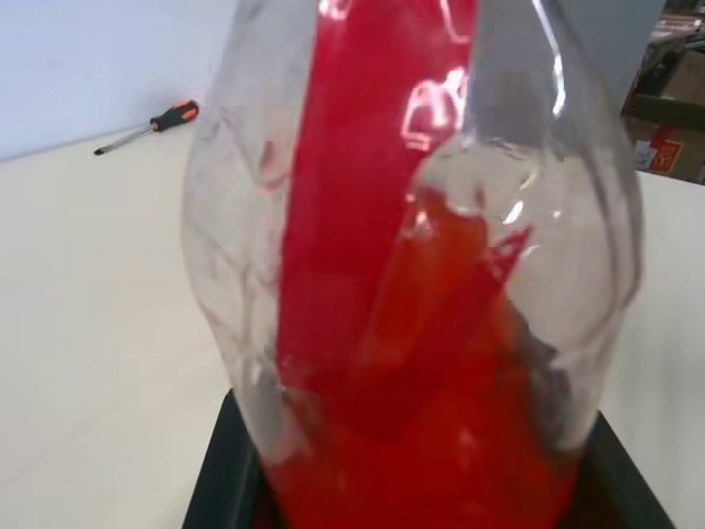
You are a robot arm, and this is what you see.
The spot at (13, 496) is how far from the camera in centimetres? I'd estimate 19.8 cm.
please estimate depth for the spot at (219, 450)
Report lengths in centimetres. I'd estimate 6.7 cm.
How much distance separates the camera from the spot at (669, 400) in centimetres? Roughly 25.5 cm from the viewpoint.
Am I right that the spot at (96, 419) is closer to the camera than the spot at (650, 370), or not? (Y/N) Y
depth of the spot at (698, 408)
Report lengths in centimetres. Its depth is about 25.1 cm.
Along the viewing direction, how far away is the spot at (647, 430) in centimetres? 23.9 cm.
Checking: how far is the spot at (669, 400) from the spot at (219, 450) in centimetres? It comes to 28.7 cm.
